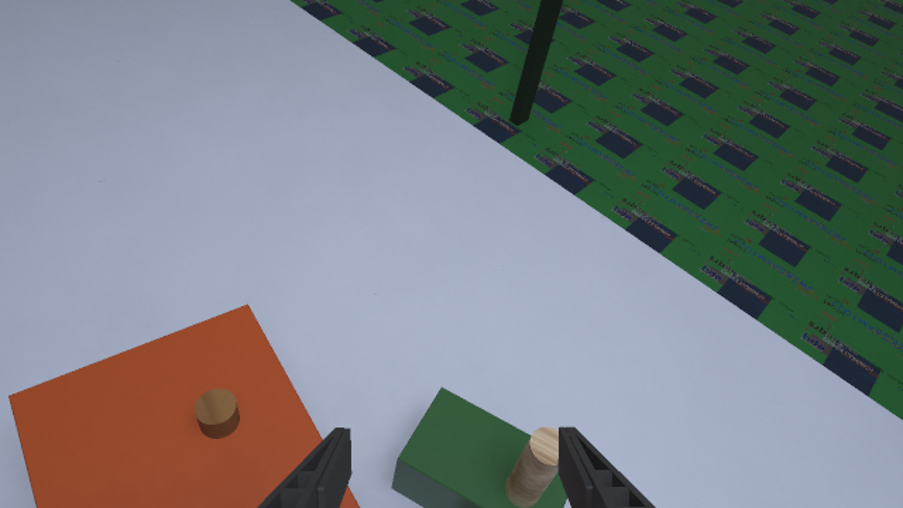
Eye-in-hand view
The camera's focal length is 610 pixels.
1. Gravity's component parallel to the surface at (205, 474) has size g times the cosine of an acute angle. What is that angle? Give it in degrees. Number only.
90
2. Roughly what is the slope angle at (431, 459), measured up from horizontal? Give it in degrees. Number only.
0
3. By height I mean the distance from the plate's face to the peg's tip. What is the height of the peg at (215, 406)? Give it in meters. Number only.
0.01
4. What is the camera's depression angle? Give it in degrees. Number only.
47
